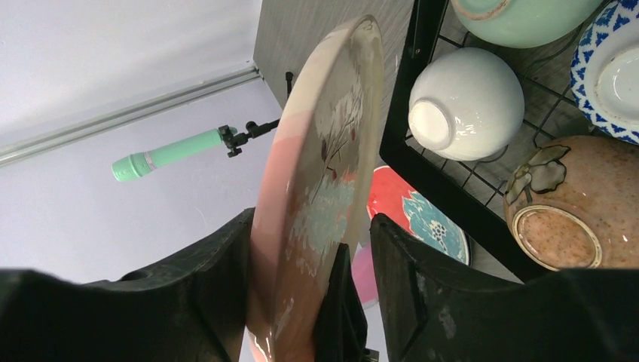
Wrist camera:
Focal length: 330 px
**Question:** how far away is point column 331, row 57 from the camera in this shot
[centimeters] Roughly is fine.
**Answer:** 12

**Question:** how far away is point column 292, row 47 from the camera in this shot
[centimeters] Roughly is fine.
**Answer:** 67

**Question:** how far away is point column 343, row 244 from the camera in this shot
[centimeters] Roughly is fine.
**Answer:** 24

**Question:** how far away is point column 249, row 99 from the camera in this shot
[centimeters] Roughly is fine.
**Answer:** 94

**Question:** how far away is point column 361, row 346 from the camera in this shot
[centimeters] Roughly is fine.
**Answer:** 25

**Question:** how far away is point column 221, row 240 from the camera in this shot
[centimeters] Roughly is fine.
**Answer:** 11

